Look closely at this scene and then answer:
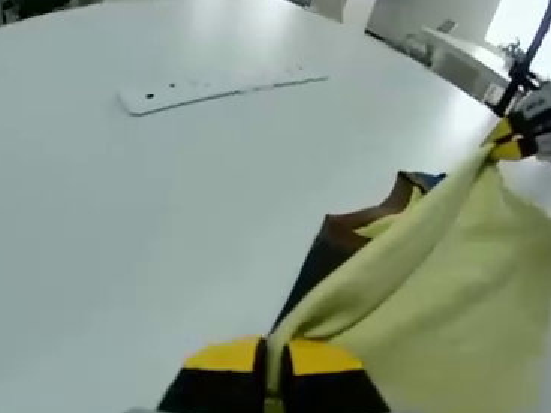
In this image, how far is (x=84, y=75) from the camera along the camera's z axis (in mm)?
314

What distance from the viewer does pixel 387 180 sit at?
28.6 centimetres

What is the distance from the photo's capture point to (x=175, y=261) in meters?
0.179

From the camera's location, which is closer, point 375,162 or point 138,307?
point 138,307

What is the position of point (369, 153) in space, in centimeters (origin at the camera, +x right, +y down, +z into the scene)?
(9.6, -5.5, 31.3)

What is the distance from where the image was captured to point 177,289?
0.545 feet

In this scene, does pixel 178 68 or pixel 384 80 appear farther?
pixel 384 80

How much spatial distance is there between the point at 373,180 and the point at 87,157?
249 millimetres

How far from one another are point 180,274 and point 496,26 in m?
5.033

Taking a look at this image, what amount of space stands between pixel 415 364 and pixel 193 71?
0.383m

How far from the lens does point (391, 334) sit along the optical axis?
150 millimetres

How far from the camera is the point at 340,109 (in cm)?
36.9

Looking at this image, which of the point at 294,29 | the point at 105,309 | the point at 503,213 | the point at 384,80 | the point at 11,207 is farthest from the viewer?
the point at 294,29

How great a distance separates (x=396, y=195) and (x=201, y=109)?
0.204 m

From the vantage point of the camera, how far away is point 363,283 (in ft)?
0.507

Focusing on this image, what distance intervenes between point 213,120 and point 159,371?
22.9 cm

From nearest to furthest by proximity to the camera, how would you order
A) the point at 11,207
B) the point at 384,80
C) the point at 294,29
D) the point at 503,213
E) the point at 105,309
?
the point at 105,309
the point at 11,207
the point at 503,213
the point at 384,80
the point at 294,29

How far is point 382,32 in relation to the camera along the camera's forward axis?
438.3cm

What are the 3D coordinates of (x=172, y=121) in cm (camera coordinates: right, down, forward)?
(-9.6, -7.9, 27.7)

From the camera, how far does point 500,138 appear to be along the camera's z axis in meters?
0.280

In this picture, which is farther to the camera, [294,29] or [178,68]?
[294,29]

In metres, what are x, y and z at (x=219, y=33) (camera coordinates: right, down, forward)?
(-0.099, -0.310, 0.499)

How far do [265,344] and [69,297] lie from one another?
114mm
